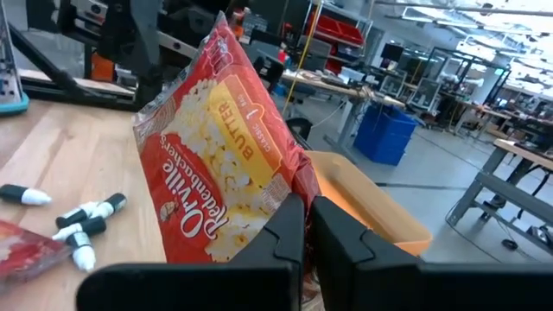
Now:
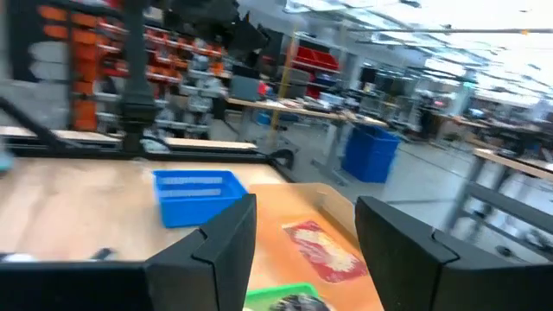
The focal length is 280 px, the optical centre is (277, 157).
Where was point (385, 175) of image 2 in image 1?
[398, 158]
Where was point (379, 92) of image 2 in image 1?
[402, 71]
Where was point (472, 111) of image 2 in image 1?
[498, 100]
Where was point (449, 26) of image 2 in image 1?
[487, 5]
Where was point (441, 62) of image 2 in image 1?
[472, 45]
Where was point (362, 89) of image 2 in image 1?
[385, 67]
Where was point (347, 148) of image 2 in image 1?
[362, 126]
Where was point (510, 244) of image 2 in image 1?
[517, 238]
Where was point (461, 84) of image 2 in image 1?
[491, 71]
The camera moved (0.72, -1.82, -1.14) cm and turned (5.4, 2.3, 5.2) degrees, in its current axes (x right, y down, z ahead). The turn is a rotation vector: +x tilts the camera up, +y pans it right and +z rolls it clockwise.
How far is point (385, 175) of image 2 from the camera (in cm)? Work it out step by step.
Match in image 1: (398, 158)
Lens distortion: small
With the camera's turn undone = (398, 158) rotated by (-5.4, -2.3, -5.2) degrees = (386, 174)
Shift in x = 386 - 385 = 1 px, too small to triangulate
Depth by eye ≈ 339.2 cm
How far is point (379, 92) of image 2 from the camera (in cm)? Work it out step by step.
Match in image 1: (402, 71)
Lens distortion: small
With the camera's turn undone = (402, 71) rotated by (-5.4, -2.3, -5.2) degrees = (379, 90)
Shift in y = 90 - 92 = -2 px, too small to triangulate
Depth by eye ≈ 514.0 cm
